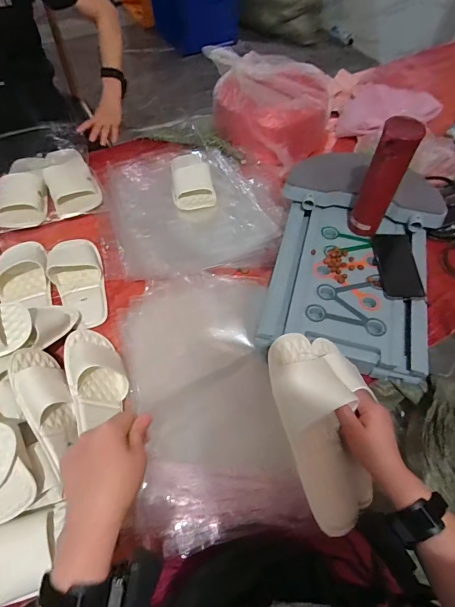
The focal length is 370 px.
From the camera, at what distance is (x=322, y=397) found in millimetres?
469

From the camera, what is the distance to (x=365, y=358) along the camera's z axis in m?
0.644

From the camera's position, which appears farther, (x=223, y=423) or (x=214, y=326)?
(x=214, y=326)

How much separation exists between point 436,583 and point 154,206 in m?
0.878

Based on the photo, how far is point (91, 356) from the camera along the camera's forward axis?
1.937 feet

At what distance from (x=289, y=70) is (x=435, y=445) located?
1.064 m

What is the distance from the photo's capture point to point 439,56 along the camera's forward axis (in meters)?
1.568

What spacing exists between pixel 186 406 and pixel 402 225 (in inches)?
24.63

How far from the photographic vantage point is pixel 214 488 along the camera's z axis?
0.523m

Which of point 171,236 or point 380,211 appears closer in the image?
point 380,211

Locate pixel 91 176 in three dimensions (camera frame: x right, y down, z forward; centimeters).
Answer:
(-34.4, -31.7, 96.0)

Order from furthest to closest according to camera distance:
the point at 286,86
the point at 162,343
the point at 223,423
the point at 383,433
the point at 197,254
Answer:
the point at 286,86
the point at 197,254
the point at 162,343
the point at 223,423
the point at 383,433

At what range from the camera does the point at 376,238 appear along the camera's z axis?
0.769 metres

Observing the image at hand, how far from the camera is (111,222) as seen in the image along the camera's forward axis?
893mm

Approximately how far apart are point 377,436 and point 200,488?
26.4 cm

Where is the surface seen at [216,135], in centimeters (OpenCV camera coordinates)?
(-3.0, -46.4, 106.7)

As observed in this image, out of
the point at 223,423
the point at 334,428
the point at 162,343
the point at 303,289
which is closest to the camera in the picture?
the point at 334,428

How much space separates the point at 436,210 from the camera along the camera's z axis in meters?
0.825

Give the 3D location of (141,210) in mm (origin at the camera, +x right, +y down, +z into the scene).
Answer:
(-210, -223, 915)

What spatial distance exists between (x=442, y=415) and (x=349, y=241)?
19.74 inches

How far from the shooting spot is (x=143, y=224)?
89.0cm

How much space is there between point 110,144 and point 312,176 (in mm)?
595

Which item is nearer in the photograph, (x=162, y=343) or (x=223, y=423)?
(x=223, y=423)
